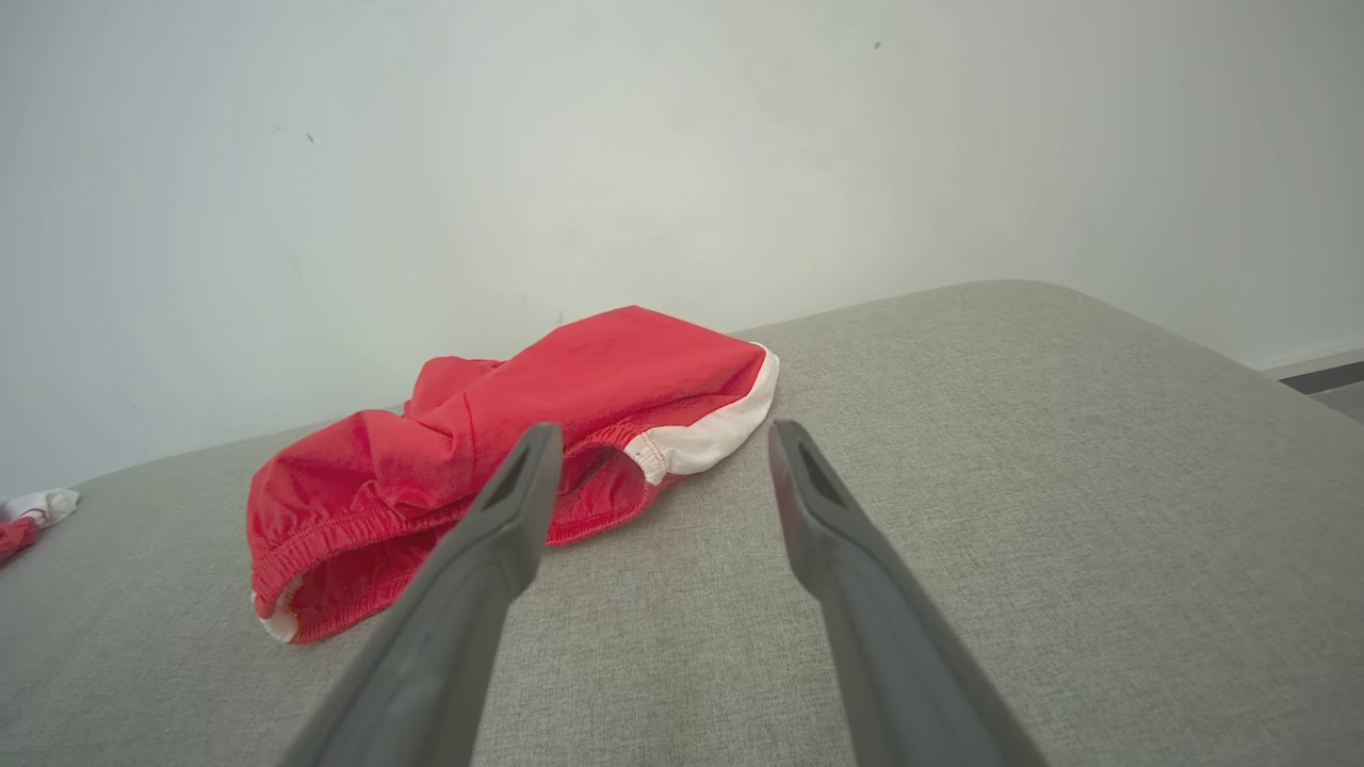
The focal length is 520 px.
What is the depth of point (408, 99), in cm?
51.0
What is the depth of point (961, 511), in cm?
23.1
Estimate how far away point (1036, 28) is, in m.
0.487
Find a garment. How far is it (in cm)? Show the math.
Position in the image: (655, 387)
Edge pixels: (250, 546), (767, 350)
Size in pixels = √((767 − 250)² + (546 − 350)²) = 553 px
Real size ≈ 27.9 cm
Distance = focal length × real size / size in pixels = 520 × 27.9 / 553 = 26.2 cm
